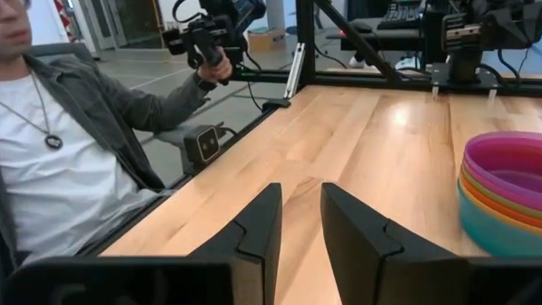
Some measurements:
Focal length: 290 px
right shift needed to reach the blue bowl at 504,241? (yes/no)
Yes
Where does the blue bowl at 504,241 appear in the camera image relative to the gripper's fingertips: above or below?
In the camera image, the blue bowl at 504,241 is below the gripper's fingertips.
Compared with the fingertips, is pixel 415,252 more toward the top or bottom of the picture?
Pixel 415,252 is nearer the bottom of the picture than the fingertips.
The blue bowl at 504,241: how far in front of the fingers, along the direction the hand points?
108 mm in the pointing direction.
